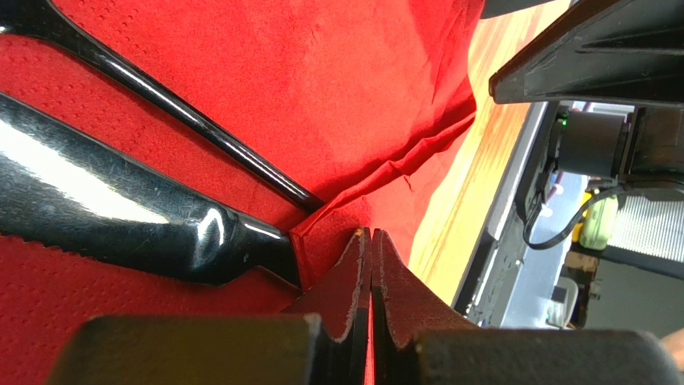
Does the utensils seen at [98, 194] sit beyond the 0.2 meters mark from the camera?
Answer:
No
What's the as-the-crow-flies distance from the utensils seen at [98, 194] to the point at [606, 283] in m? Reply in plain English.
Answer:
A string stretched from the utensils seen at [98, 194] to the point at [606, 283] would measure 4.75 meters.
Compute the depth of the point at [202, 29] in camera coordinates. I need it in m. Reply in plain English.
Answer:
The point at [202, 29] sits 0.09 meters from the camera.
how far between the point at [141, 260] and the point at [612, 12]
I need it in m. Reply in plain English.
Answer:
The 3D distance between the point at [141, 260] and the point at [612, 12] comes to 0.15 meters.
